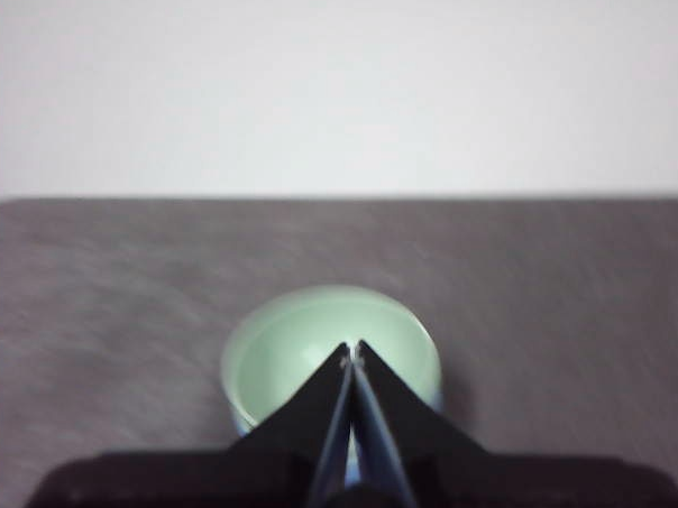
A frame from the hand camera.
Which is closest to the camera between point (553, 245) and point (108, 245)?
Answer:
point (553, 245)
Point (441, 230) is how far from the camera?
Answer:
66.8 centimeters
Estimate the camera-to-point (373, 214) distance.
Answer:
73.8 centimeters
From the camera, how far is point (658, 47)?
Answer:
59.4 centimeters
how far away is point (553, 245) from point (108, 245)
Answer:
59.8 centimeters
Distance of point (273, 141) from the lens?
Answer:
76.3 centimeters
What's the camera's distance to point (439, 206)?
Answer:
73.9 centimeters
